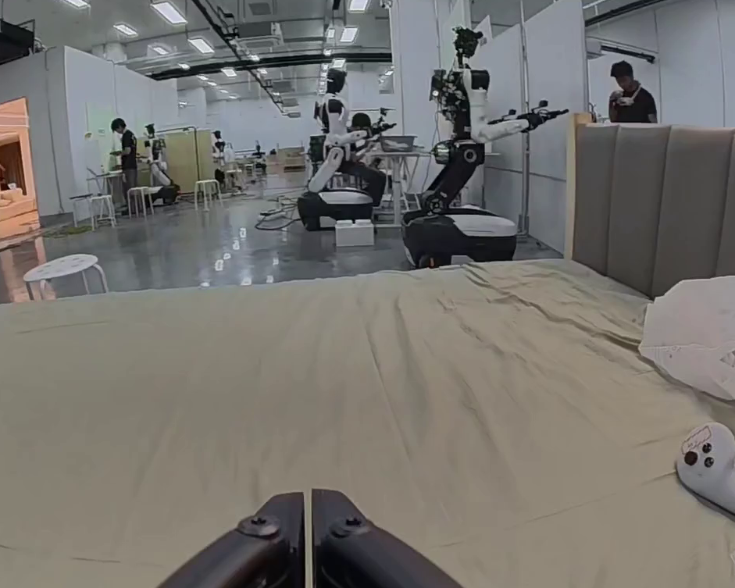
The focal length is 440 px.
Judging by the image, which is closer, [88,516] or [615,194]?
[88,516]

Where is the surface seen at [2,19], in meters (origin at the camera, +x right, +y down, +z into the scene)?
(-5.189, -4.151, 4.147)

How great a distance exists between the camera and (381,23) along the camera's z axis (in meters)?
6.466

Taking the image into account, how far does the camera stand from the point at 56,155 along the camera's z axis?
5421 millimetres

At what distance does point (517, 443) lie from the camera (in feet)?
1.426

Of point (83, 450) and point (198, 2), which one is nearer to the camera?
point (83, 450)

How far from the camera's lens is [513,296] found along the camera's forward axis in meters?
0.861

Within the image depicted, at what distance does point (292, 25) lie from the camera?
663.2 centimetres

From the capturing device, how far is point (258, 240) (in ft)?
13.134

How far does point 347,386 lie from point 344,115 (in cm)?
382.0

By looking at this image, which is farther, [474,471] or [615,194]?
[615,194]

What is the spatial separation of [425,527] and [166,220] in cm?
573.5

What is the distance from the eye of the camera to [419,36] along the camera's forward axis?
5.241 metres

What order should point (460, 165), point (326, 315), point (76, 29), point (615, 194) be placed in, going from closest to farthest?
point (326, 315), point (615, 194), point (460, 165), point (76, 29)

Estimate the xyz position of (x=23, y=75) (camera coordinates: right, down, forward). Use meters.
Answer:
(-5.227, -3.499, 4.939)

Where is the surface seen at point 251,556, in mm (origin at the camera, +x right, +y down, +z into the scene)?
(-20, 47, 68)

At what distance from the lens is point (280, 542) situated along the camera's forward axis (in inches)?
2.92

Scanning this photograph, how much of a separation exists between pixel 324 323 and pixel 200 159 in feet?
20.961

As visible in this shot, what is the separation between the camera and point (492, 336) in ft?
2.250

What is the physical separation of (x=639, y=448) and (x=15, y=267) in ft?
16.810

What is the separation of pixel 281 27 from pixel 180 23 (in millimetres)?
1727

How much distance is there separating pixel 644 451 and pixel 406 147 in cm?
402.3

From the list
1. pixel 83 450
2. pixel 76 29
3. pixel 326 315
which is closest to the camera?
pixel 83 450
